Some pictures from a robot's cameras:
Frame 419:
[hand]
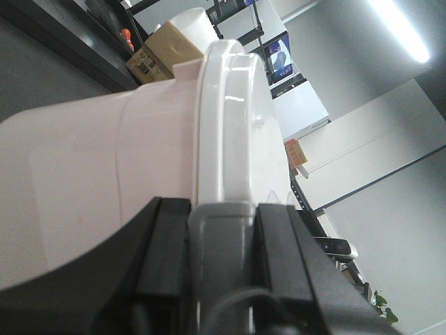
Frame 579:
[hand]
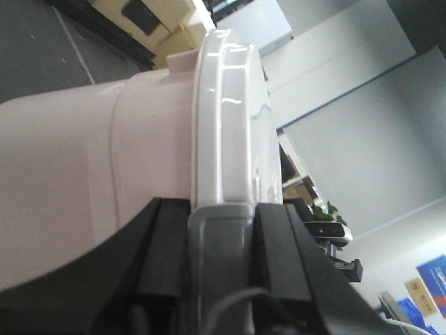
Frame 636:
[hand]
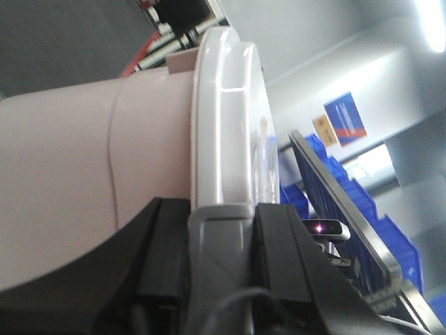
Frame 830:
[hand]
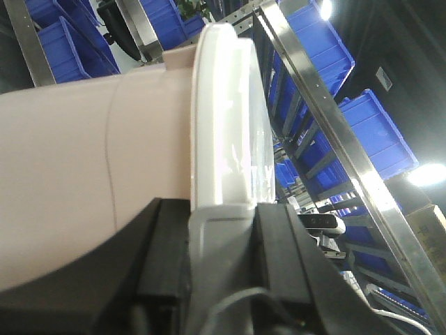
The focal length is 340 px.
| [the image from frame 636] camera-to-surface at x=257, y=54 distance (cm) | 15 |
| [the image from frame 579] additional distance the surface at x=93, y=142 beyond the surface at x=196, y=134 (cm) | 3 |
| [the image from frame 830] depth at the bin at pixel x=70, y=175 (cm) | 12 |
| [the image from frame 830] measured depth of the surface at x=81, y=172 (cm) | 12 |
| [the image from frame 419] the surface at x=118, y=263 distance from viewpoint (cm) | 8 |
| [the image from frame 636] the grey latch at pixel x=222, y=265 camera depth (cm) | 9 |
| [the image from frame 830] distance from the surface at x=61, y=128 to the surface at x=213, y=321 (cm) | 8 |
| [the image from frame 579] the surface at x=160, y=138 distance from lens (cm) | 13 |
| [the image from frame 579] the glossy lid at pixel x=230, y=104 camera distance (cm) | 11 |
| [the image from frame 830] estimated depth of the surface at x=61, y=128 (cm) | 12 |
